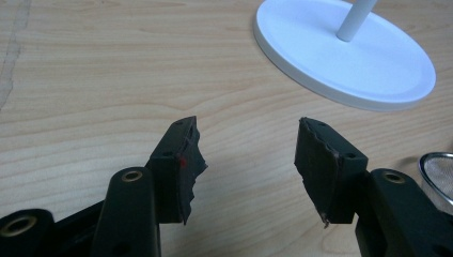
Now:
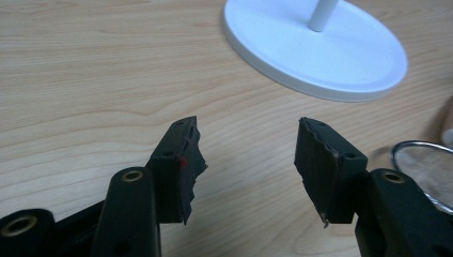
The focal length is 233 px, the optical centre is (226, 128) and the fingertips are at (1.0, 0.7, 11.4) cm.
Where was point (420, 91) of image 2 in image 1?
[447, 105]
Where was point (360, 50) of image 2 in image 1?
[388, 62]
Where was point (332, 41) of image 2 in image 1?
[360, 51]
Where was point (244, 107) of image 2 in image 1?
[273, 109]
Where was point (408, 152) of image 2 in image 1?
[436, 163]
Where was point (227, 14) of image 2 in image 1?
[258, 20]
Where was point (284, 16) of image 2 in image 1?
[314, 25]
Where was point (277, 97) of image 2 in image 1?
[305, 102]
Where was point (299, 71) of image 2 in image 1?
[328, 78]
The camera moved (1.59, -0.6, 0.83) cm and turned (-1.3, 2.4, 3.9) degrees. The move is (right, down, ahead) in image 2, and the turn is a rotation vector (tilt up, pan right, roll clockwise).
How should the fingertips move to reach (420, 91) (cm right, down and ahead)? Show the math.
In image 1: (447, 105)
Lens distortion: small
Corrected for the turn = (447, 105) rotated by (1.3, -2.4, -3.9) degrees = (428, 86)
Parallax in x = 428 - 420 = 8 px, too small to triangulate
Estimated depth ≈ 24.4 cm
Right of the camera ≈ 20.6 cm
Down from the camera ≈ -3.9 cm
From the fingertips = (right, down, depth) - fingertips = (20.6, -3.9, 24.4) - (1.0, 0.7, 11.4) = (19.6, -4.6, 13.0) cm
Would the fingertips close on that exact spot? no
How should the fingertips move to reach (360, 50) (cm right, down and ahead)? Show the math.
In image 1: (388, 62)
Lens distortion: small
Corrected for the turn = (388, 62) rotated by (1.3, -2.4, -3.9) degrees = (370, 48)
Parallax in x = 370 - 360 = 10 px
Pixels from centre = 370 - 226 = 144 px
Depth = (focal length · move right - pixels from centre · move ahead) / parallax = (233 · 1.59 - 144 · 0.83) / 10 = (370.47 - 119.52) / 10 = 250.95 / 10 = 25.1 cm
Right of the camera = (x - centre x) · depth / focal length = (360 - 226) · 25.1 / 233 = 14.4 cm
Down from the camera = (y - centre y) · depth / focal length = (50 - 128) · 25.1 / 233 = -8.4 cm
From the fingertips = (right, down, depth) - fingertips = (14.4, -8.4, 25.1) - (1.0, 0.7, 11.4) = (13.4, -9.1, 13.7) cm
Would the fingertips close on that exact spot? no
